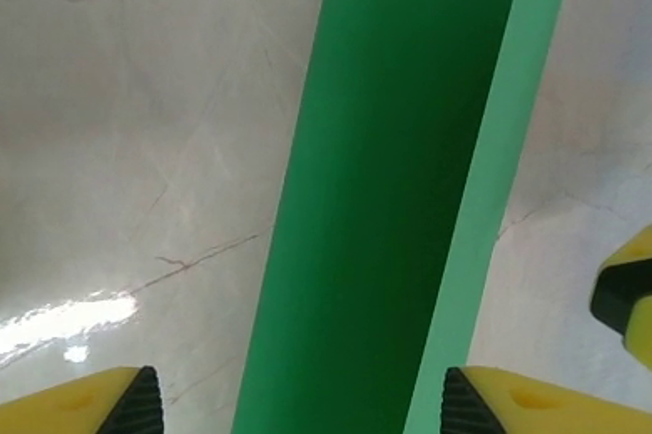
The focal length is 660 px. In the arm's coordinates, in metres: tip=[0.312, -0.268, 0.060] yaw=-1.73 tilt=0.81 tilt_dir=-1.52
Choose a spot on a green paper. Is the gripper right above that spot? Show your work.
Green paper: at (361, 316)
Where the gripper would land: (137, 298)
Error right in the image ≈ 0.064 m
Error up in the image ≈ -0.031 m
Image right, in the arm's axes = (cos(yaw), sin(yaw)) = (cos(-1.73), sin(-1.73)) = (-0.159, -0.987)
Image up, in the arm's axes = (-sin(yaw), cos(yaw)) = (0.987, -0.159)
Move = error right × image right + error up × image up = 0.064 × (-0.159, -0.987) + (-0.031) × (0.987, -0.159) = (-0.041, -0.058) m
New position = tip + move = (0.312, -0.268) + (-0.041, -0.058) = (0.271, -0.326) m
Distance to move = √((-0.041)² + (-0.058)²) = 0.071 m
Lined up (within 0.02 m)? 0.071 ≥ 0.02, so no
